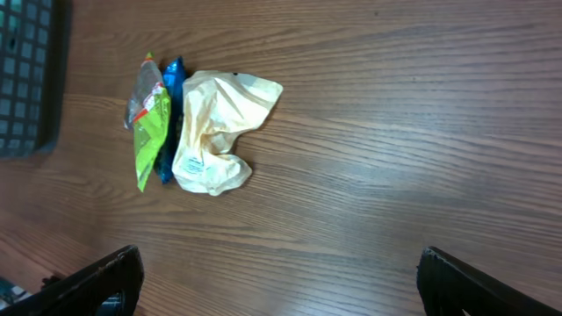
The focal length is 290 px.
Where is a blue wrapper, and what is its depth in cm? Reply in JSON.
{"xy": [174, 75], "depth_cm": 42.0}
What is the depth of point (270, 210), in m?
0.393
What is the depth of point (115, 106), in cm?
52.4
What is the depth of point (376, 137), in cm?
34.5
